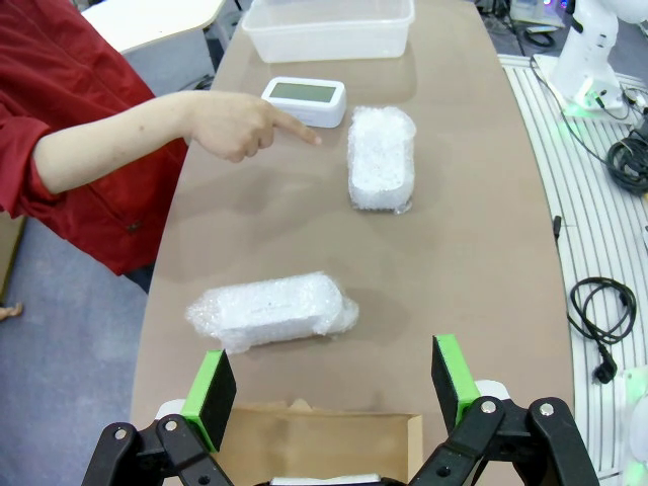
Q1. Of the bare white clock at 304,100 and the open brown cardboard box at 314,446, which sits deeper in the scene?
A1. The bare white clock.

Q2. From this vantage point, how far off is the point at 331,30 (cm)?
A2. Around 58.9 cm.

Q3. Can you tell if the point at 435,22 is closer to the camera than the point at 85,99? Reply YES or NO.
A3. NO.

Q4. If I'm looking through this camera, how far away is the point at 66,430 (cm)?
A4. Around 129.5 cm.

